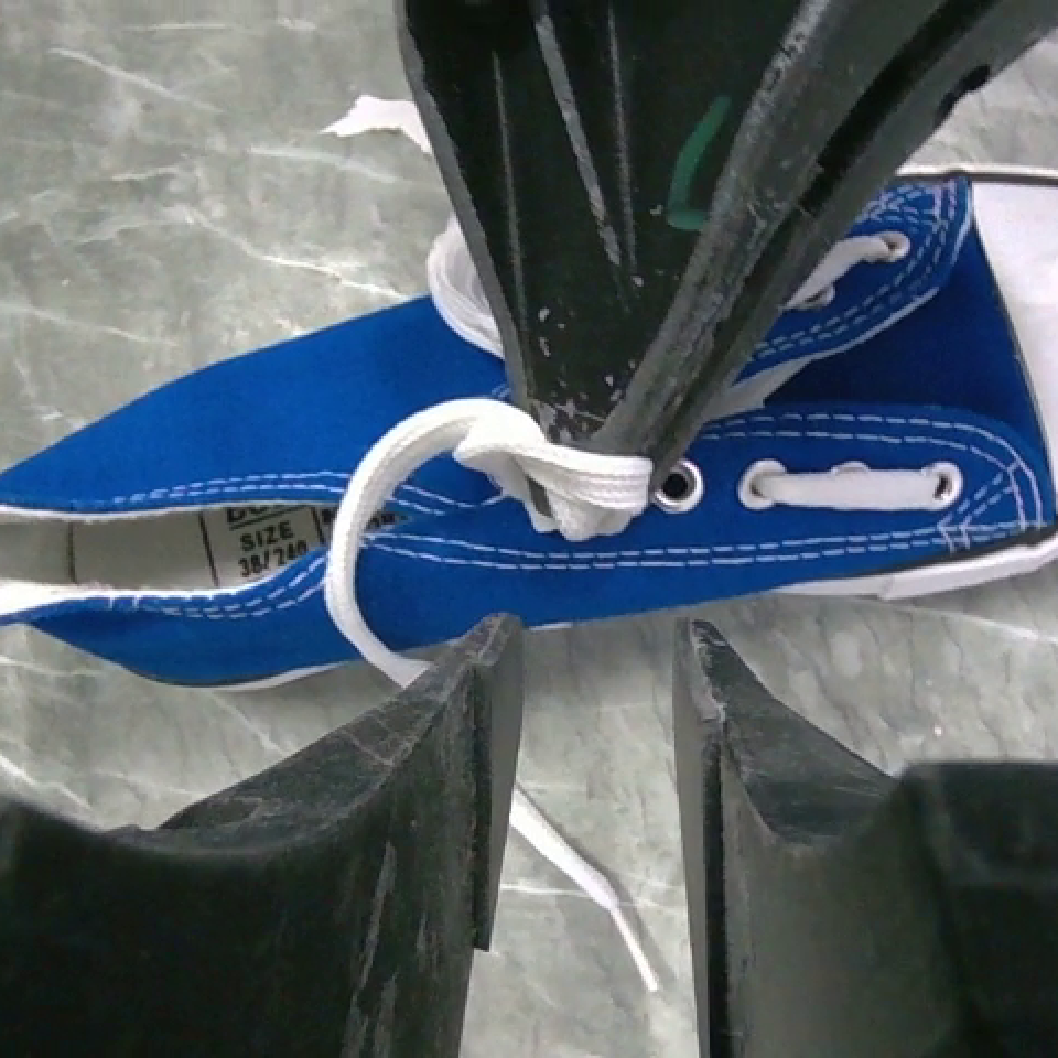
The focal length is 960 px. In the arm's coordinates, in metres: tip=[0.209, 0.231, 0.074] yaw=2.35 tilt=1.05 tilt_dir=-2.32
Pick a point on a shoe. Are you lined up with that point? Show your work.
Shoe: at (188, 441)
Going straight down, the gripper lands at: (626, 660)
Error right in the image ≈ -0.084 m
Error up in the image ≈ 0.040 m
Image right, in the arm's axes = (cos(yaw), sin(yaw)) = (cos(2.35), sin(2.35)) = (-0.703, 0.711)
Image up, in the arm's axes = (-sin(yaw), cos(yaw)) = (-0.711, -0.703)
Move = error right × image right + error up × image up = -0.084 × (-0.703, 0.711) + 0.040 × (-0.711, -0.703) = (0.031, -0.088) m
New position = tip + move = (0.209, 0.231) + (0.031, -0.088) = (0.240, 0.143) m
Length of the move = √(0.031² + (-0.088)²) = 0.093 m
Lined up (within 0.02 m)? 0.093 ≥ 0.02, so no
